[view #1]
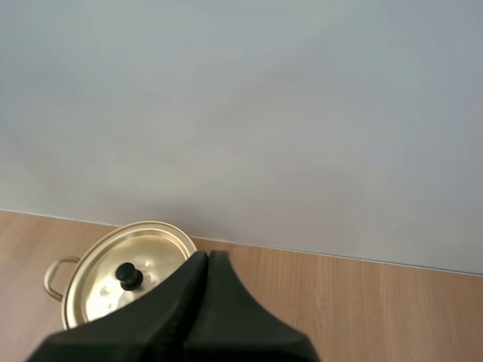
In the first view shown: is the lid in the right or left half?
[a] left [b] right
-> a
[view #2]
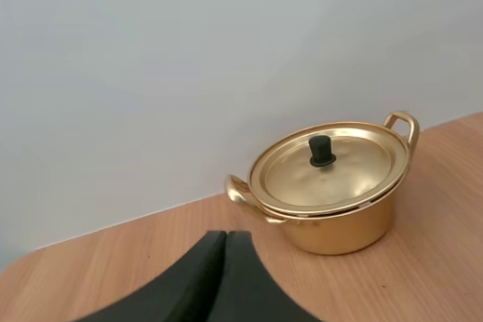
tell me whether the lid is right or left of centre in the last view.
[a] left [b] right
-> b
